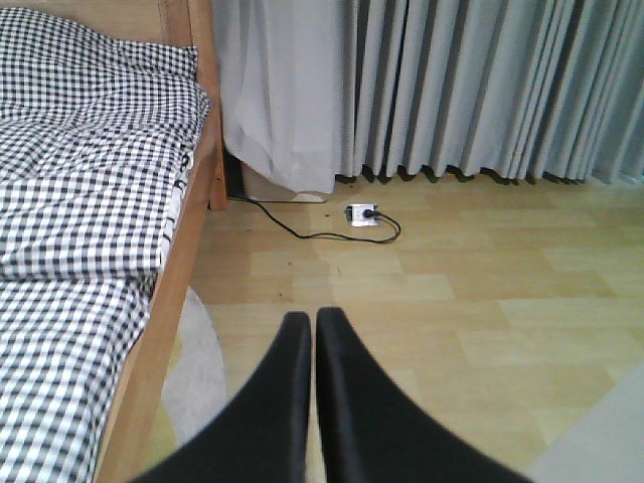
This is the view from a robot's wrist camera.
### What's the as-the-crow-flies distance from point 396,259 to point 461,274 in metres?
0.2

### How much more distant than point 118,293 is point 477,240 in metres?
1.0

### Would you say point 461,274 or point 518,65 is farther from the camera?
point 518,65

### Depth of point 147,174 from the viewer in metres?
1.0

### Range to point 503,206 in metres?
2.0

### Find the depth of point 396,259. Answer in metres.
1.7

